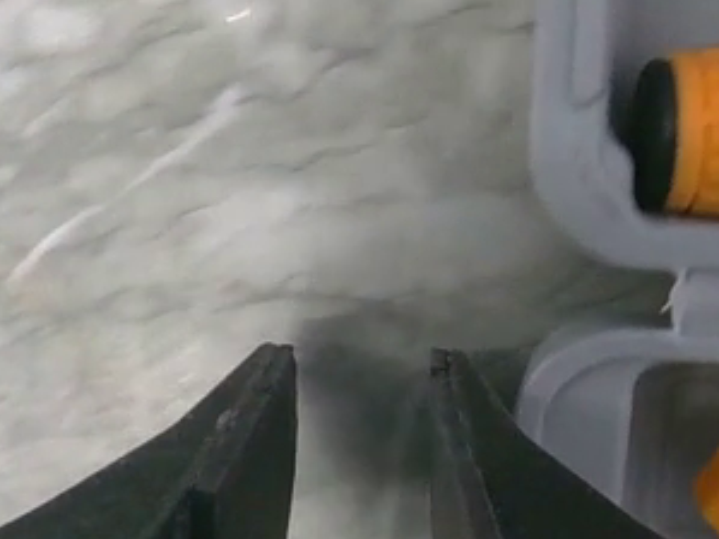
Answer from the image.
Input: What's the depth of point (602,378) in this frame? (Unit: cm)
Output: 11.4 centimeters
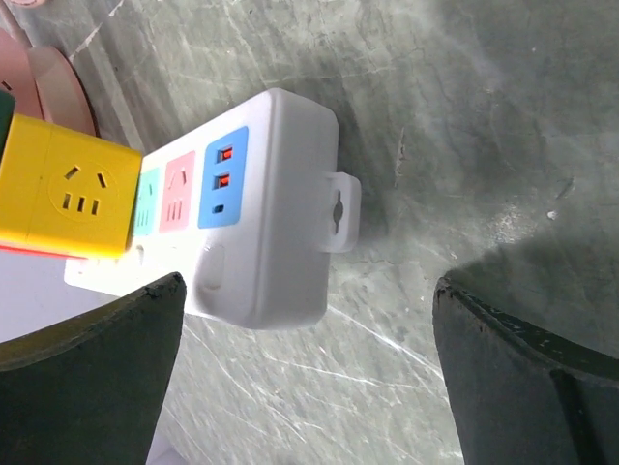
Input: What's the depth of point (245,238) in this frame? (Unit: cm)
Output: 13.6 centimeters
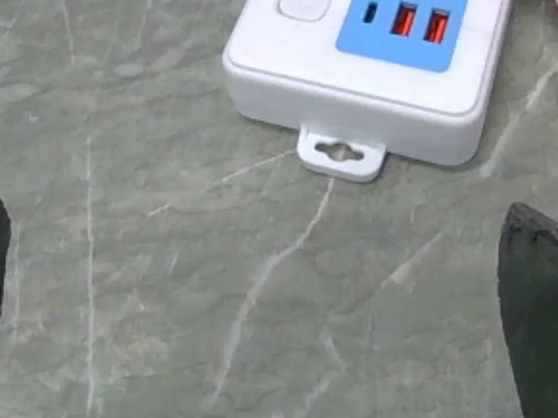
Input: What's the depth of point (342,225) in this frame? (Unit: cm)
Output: 25.0 centimeters
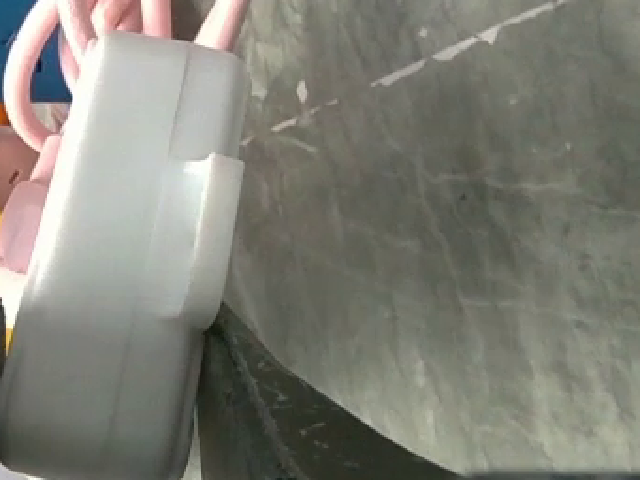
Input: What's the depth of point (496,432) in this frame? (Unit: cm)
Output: 21.6 centimeters
